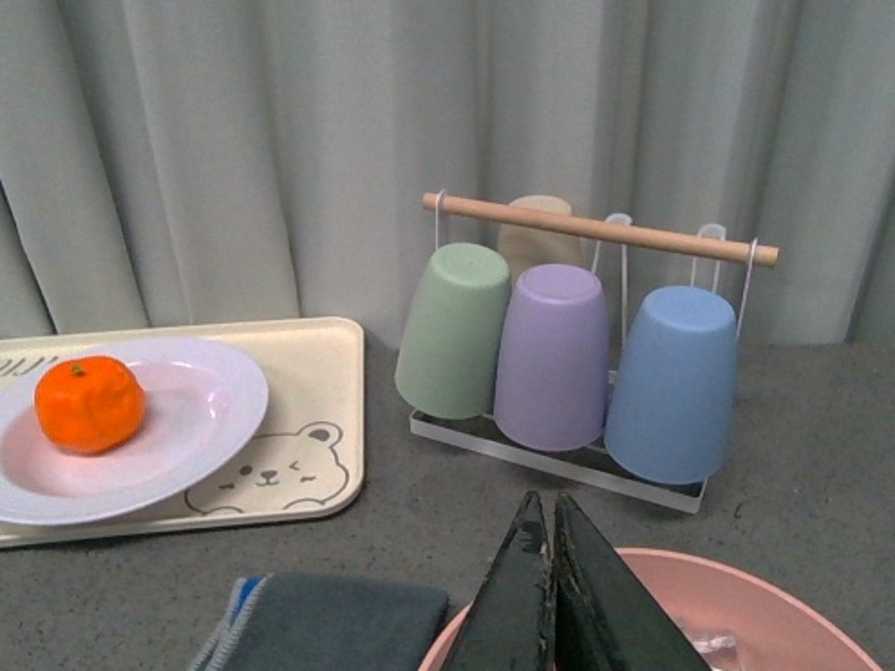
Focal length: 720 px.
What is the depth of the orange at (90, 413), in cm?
54.0
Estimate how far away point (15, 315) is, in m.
0.671
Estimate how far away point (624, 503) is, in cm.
51.0
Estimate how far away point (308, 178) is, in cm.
63.4
